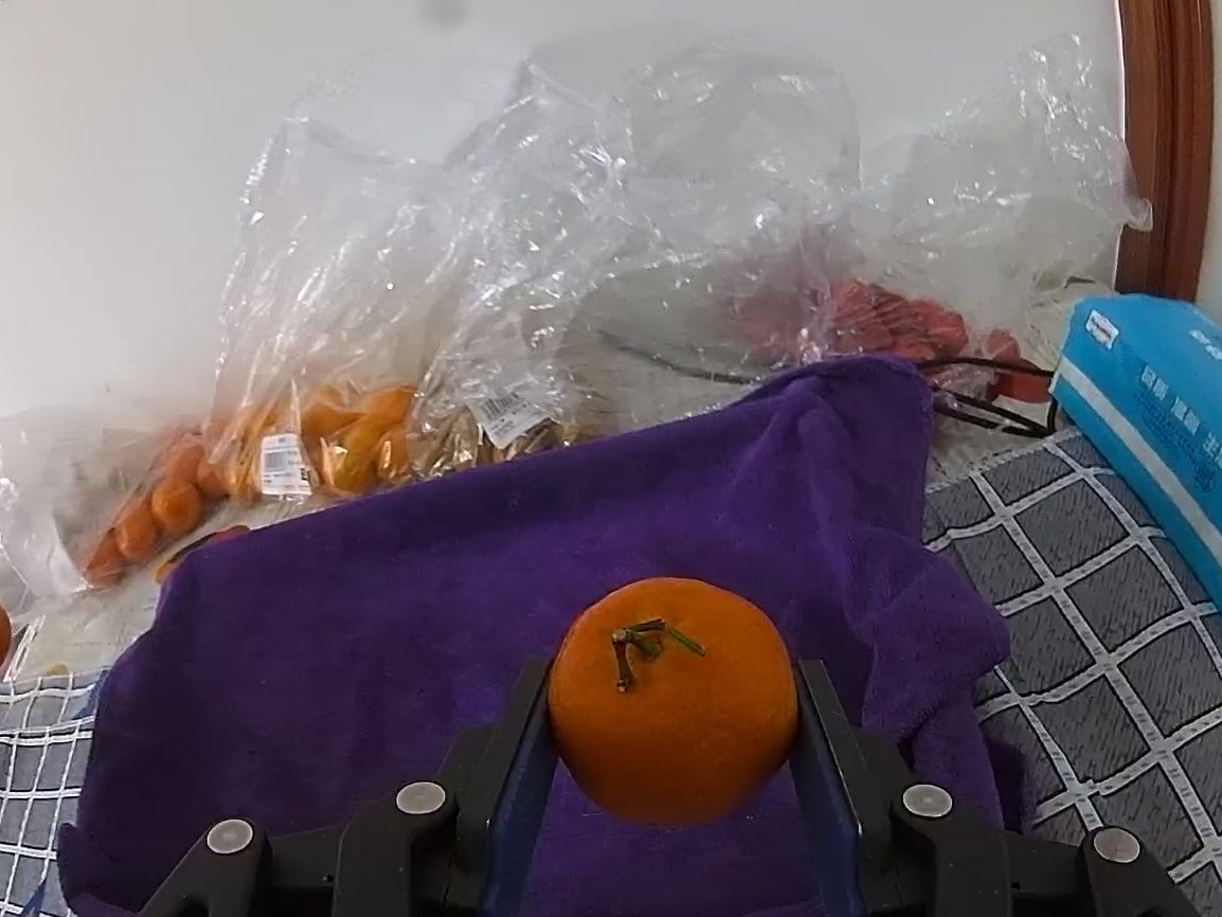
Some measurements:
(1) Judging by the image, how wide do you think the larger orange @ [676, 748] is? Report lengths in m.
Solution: around 0.038 m
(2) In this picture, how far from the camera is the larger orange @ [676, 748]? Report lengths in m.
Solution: around 0.089 m
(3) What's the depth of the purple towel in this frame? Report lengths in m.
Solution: around 0.253 m
